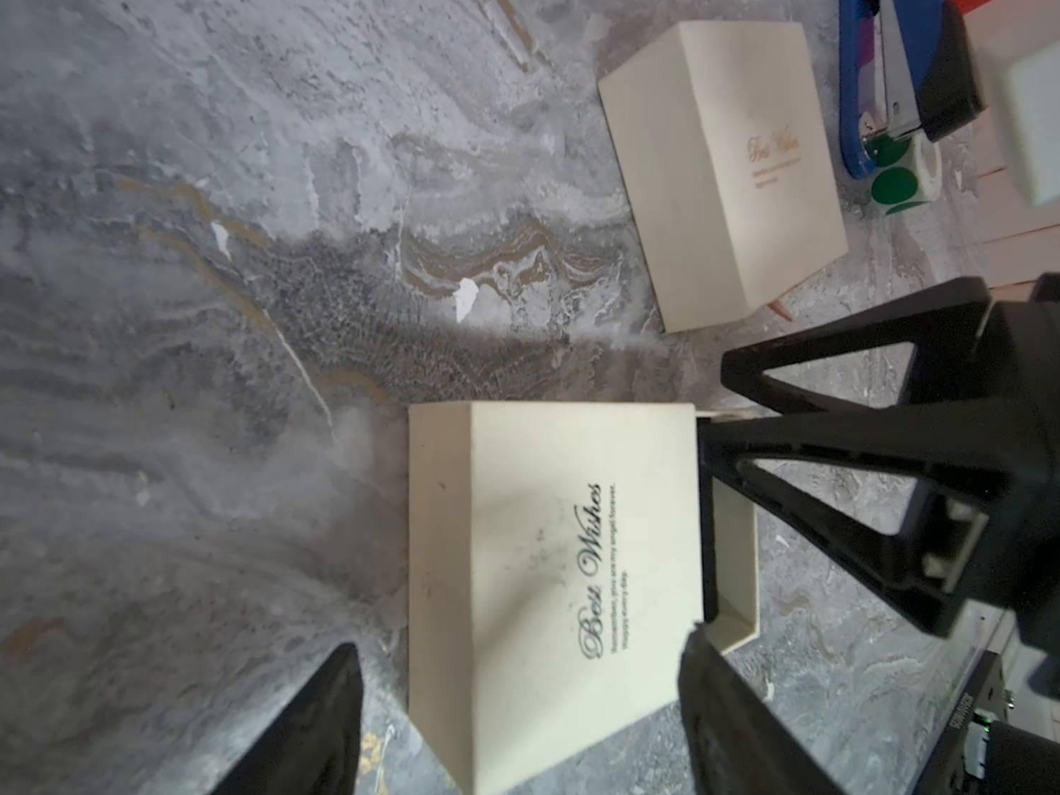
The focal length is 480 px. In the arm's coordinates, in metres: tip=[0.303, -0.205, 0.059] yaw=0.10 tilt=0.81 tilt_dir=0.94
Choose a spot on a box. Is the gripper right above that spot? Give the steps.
Box: pixel (712, 103)
Where the gripper would land: (498, 641)
Gap right in the picture ≈ 0.079 m
Gap up in the picture ≈ 0.142 m
Picture right, in the arm's axes = (cos(yaw), sin(yaw)) = (cos(0.10), sin(0.10)) = (0.995, 0.100)
Picture up, in the arm's axes = (-sin(yaw), cos(yaw)) = (-0.100, 0.995)
Move = gap right × picture right + gap up × picture up = 0.079 × (0.995, 0.100) + 0.142 × (-0.100, 0.995) = (0.064, 0.149) m
New position = tip + move = (0.303, -0.205) + (0.064, 0.149) = (0.367, -0.056) m
Length of the move = √(0.064² + 0.149²) = 0.162 m
Lined up (within 0.02 m)? 0.162 ≥ 0.02, so no
